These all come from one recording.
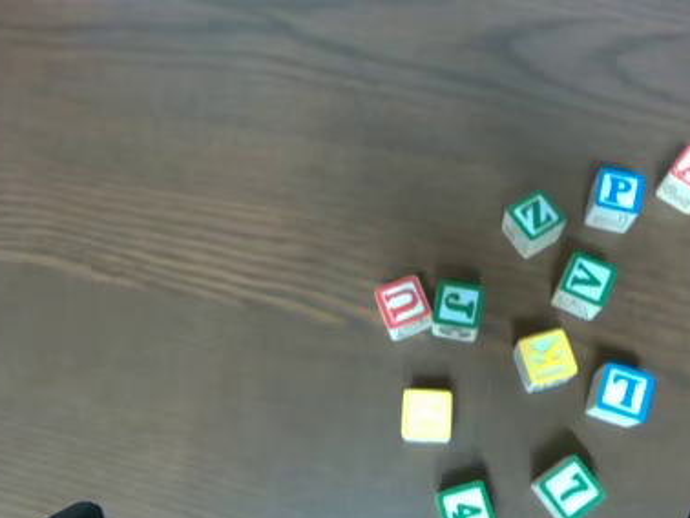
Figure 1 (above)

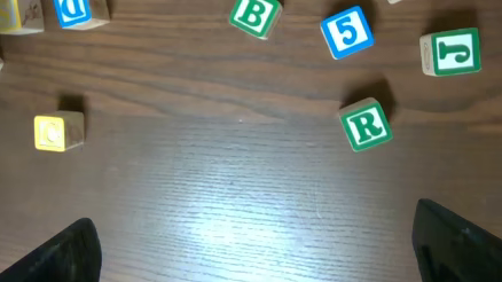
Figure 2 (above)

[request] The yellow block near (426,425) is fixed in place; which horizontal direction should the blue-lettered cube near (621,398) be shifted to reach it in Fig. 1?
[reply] Left.
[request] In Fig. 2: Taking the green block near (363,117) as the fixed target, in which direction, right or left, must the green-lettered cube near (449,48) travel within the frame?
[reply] Left.
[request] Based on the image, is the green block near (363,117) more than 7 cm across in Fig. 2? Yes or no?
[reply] No.
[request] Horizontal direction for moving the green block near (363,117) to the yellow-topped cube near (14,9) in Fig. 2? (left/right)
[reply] Left.
